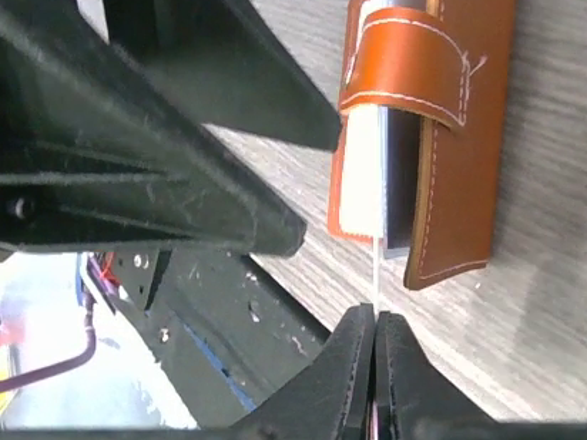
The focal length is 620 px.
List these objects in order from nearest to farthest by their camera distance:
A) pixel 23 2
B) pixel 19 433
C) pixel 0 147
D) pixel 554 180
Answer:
pixel 19 433
pixel 23 2
pixel 0 147
pixel 554 180

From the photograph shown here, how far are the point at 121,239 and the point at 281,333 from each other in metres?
0.15

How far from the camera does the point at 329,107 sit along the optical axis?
201mm

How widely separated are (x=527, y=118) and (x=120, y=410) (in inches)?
14.54

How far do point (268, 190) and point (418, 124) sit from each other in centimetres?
4.7

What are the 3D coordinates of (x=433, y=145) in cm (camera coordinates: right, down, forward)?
(4.0, -2.1, 17.4)

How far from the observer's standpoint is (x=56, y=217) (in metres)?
0.18

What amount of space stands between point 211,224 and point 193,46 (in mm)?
62

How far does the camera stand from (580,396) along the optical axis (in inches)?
7.01

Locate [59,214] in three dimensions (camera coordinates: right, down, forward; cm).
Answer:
(-6.2, -0.1, 17.6)

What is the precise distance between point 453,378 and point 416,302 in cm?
3.3

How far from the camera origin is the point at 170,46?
200 mm

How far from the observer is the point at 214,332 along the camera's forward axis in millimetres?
362

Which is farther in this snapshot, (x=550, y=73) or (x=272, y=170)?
(x=272, y=170)

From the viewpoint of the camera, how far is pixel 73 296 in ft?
1.81

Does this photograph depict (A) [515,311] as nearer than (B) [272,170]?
Yes

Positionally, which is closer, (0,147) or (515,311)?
(0,147)

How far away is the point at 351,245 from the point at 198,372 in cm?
14.7

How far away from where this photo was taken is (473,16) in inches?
7.37

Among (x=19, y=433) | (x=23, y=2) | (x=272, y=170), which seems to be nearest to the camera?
(x=19, y=433)

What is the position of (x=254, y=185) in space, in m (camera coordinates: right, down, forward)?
(-0.009, -0.009, 0.164)

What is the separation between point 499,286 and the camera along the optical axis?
0.21 meters

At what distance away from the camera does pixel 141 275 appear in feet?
1.39
